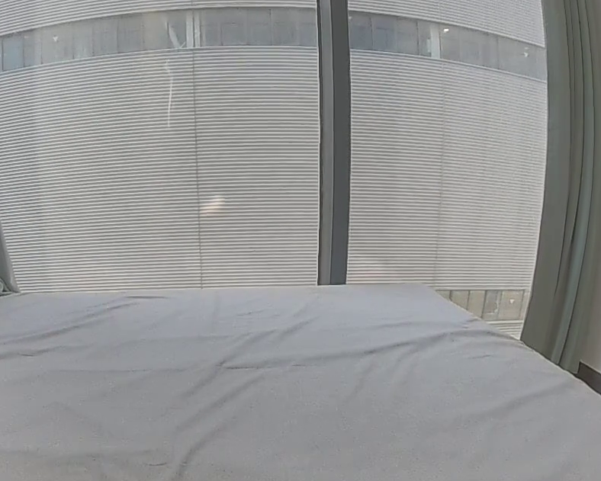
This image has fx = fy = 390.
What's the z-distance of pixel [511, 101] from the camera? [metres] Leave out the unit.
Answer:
1.605
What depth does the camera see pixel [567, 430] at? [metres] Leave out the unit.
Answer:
0.574
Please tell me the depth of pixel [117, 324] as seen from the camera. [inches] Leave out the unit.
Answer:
39.0
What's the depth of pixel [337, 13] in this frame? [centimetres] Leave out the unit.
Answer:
140.6
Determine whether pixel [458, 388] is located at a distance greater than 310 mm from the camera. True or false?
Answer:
True
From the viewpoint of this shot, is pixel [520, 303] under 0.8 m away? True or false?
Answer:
False
